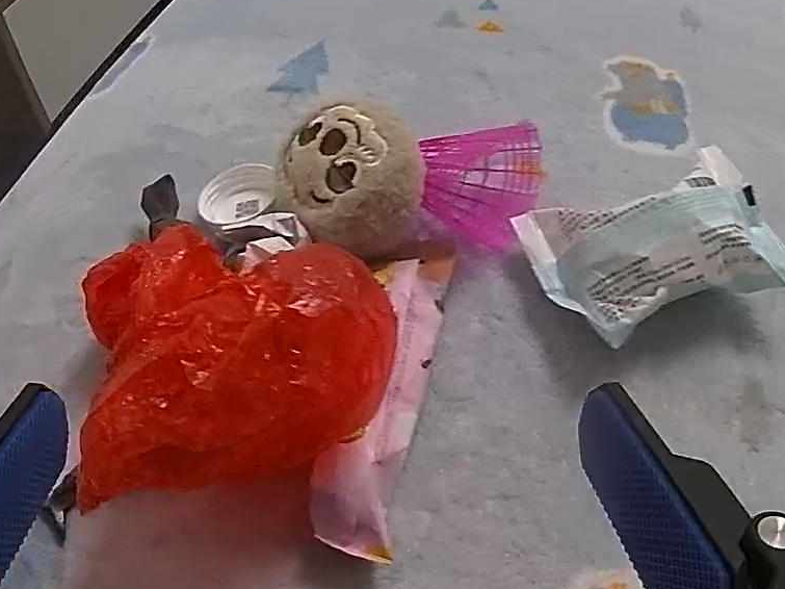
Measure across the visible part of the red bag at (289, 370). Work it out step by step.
Actual size ≈ 7.7 cm
Opposite edges: (108, 367), (388, 373)
Apparent size = sqrt((388 - 108)^2 + (373 - 367)^2) = 280 px
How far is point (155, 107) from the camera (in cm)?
37.3
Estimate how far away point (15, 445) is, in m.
0.089
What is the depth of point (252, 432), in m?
0.154
